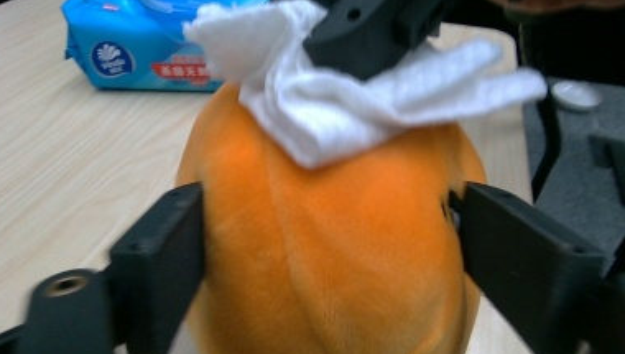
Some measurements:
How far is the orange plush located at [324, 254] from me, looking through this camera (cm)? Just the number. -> 7
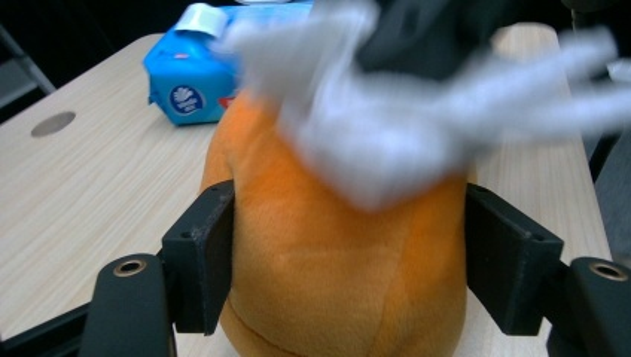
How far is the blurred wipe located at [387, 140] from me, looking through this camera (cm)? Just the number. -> 6
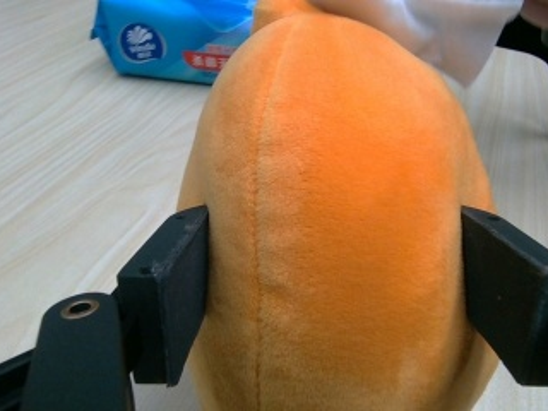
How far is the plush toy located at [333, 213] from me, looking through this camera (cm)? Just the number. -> 7
